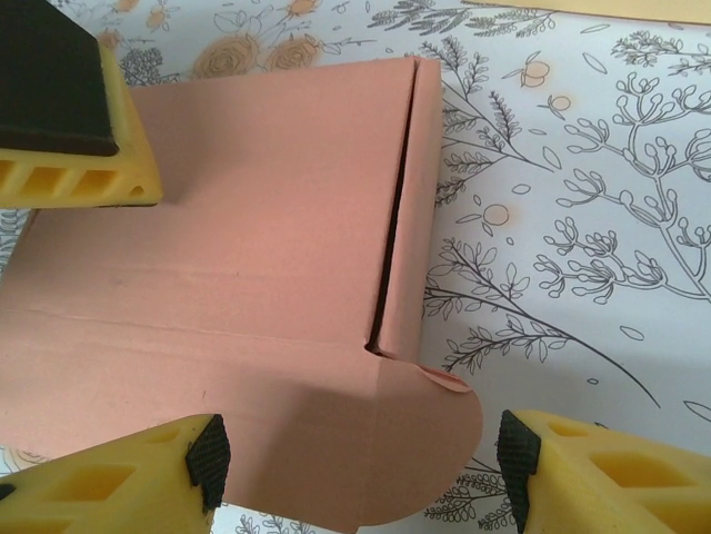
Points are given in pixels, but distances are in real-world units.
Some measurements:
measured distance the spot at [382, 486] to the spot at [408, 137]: 0.091 metres
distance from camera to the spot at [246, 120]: 0.145 metres
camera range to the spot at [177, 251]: 0.130 metres
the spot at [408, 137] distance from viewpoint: 0.125 metres
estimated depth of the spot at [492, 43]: 0.191 metres
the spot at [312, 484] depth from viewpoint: 0.094 metres
